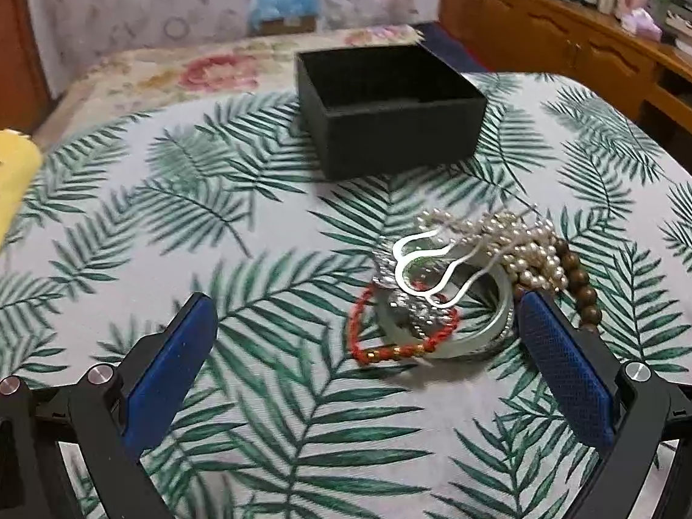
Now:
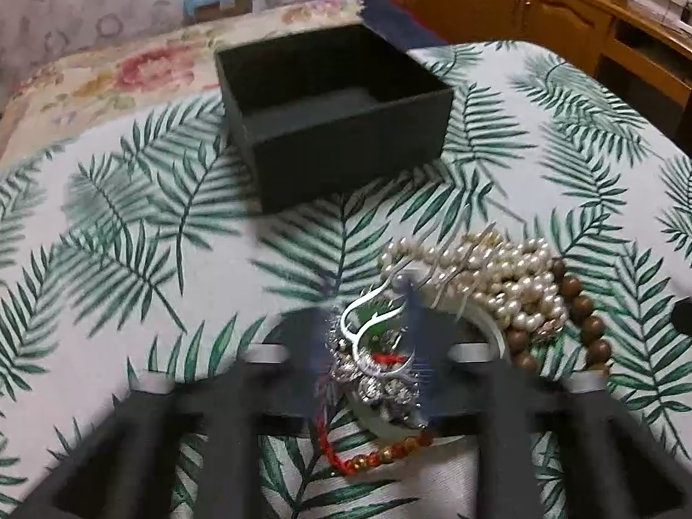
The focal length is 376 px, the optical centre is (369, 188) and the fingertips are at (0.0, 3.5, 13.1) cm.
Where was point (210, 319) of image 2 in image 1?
[272, 250]
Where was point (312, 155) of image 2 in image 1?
[373, 136]
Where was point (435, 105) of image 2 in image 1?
[473, 110]
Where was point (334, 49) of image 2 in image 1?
[395, 58]
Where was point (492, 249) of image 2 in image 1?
[507, 223]
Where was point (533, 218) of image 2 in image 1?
[546, 211]
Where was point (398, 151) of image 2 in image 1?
[440, 145]
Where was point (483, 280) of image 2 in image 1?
[498, 243]
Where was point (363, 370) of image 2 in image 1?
[399, 285]
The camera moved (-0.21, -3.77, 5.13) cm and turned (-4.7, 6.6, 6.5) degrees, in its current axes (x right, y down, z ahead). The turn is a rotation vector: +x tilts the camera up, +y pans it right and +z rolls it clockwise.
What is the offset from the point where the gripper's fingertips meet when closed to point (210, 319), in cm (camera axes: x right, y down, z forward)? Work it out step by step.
Match in image 1: (272, 250)
Lens distortion: too large to triangulate
Depth by eye ≈ 16.7 cm
Right of the camera ≈ -7.9 cm
Down from the camera ≈ 6.5 cm
Offset = (right, down, depth) - fingertips = (-7.9, 6.5, 16.7) - (0.0, 3.5, 13.1) = (-7.9, 3.0, 3.6) cm
Between the fingers? no
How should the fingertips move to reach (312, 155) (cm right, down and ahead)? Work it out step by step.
Match in image 1: (373, 136)
Lens distortion: small
Corrected for the turn = (373, 136) rotated by (4.7, -6.6, -6.5) degrees = (322, 106)
Parallax in y = 106 - 155 = -49 px
Pixels from centre = 106 - 188 = -82 px
Depth = (focal length × move down - pixels from centre × move ahead) / parallax = (376 × (-3.77) - (-82) × 5.13) / (-49) = (-1417.52 - (-420.66)) / (-49) = -996.86 / (-49) = 20.3 cm
Right of the camera = (x - centre x) × depth / focal length = (312 - 369) × 20.3 / 376 = -3.1 cm
Down from the camera = (y - centre y) × depth / focal length = (155 - 188) × 20.3 / 376 = -1.8 cm
Offset = (right, down, depth) - fingertips = (-3.1, -1.8, 20.3) - (0.0, 3.5, 13.1) = (-3.1, -5.3, 7.2) cm
Between the fingers? no
